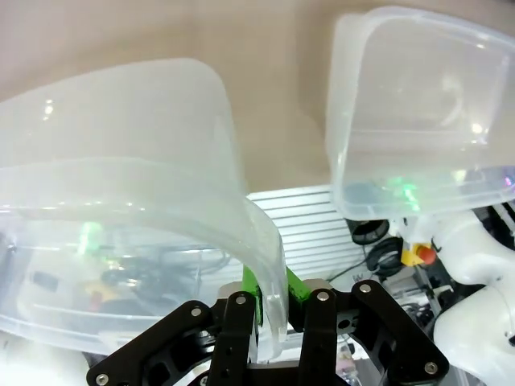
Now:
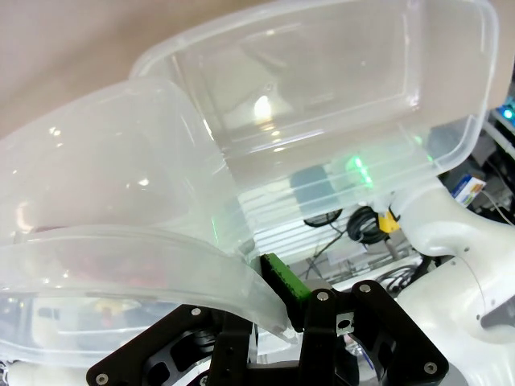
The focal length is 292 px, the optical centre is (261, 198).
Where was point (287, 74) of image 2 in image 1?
[412, 87]
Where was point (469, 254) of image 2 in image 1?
[501, 283]
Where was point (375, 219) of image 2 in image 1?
[397, 251]
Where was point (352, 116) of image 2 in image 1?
[441, 141]
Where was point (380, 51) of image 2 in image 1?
[475, 92]
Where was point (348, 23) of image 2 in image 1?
[464, 62]
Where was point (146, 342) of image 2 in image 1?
on the gripper
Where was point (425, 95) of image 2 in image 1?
[491, 139]
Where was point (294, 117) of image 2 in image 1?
[402, 127]
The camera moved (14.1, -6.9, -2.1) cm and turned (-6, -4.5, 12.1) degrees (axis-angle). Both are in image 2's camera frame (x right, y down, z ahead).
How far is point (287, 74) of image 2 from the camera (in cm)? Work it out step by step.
In image 1: (412, 87)
Lens distortion: too large to triangulate
Depth by eye ≈ 29.1 cm
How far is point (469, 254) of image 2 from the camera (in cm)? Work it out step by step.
In image 1: (501, 283)
Lens distortion: too large to triangulate
Depth by eye ≈ 36.4 cm
